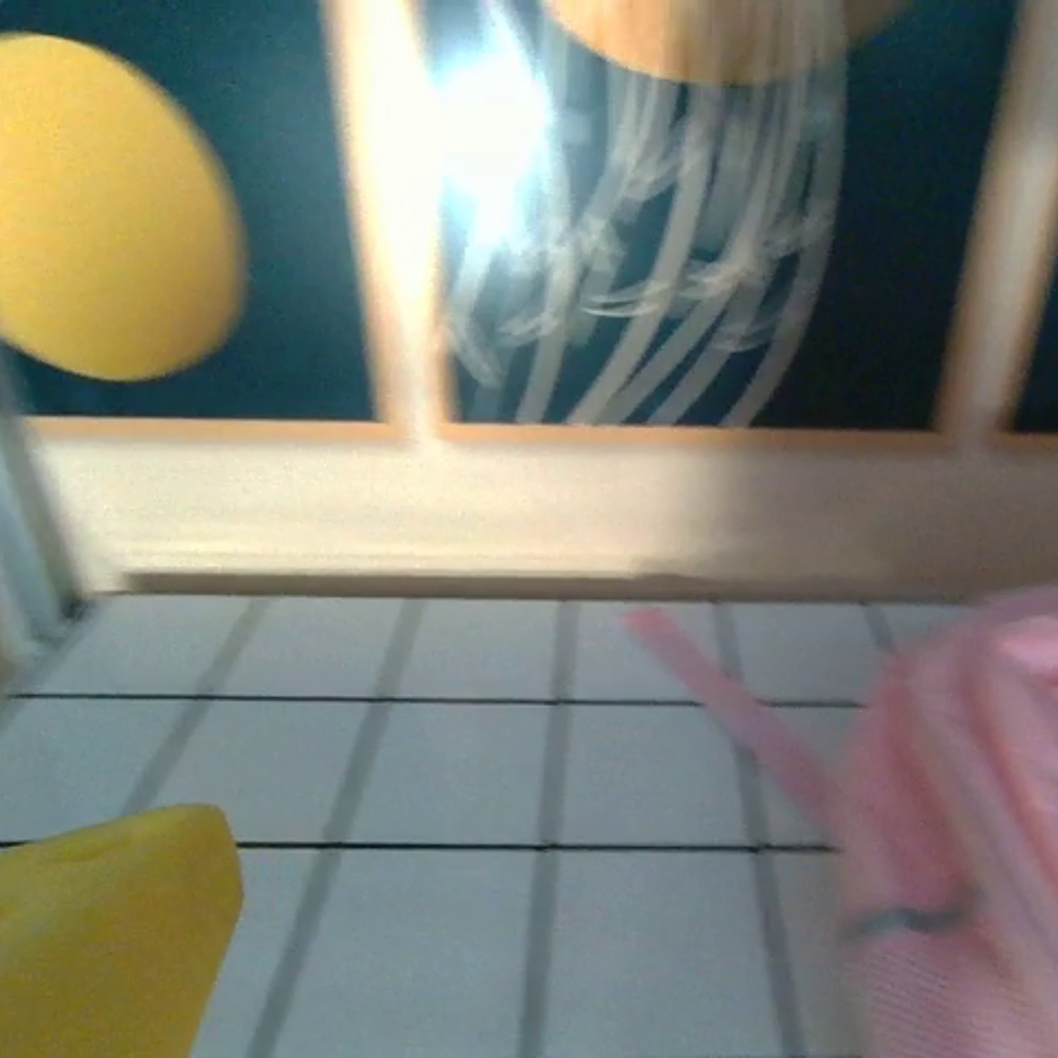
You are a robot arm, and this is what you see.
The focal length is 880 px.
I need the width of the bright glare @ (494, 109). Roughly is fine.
6 cm
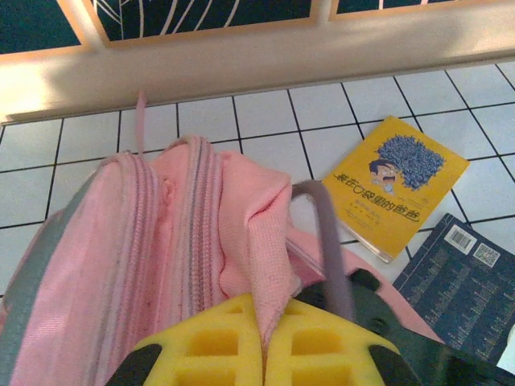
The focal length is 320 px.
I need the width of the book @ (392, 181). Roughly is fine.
14 cm
